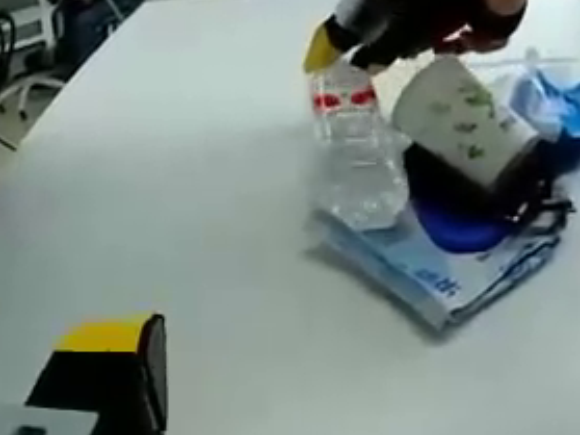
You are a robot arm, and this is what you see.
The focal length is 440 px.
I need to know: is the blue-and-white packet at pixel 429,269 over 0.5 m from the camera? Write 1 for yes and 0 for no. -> 0
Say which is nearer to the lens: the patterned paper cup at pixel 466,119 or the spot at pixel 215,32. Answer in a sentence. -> Of the spot at pixel 215,32 and the patterned paper cup at pixel 466,119, the one nearer the lens is the patterned paper cup at pixel 466,119.
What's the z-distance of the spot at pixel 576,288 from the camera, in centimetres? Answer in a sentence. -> The estimated depth of the spot at pixel 576,288 from the camera is 22 cm.
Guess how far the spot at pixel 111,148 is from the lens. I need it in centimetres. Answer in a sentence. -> The spot at pixel 111,148 sits 39 cm from the camera.
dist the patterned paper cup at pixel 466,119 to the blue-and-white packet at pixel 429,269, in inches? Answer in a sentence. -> The direct distance between the patterned paper cup at pixel 466,119 and the blue-and-white packet at pixel 429,269 works out to 4 in.
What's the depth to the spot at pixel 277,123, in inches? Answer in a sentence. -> The spot at pixel 277,123 appears at a camera distance of 16 in.
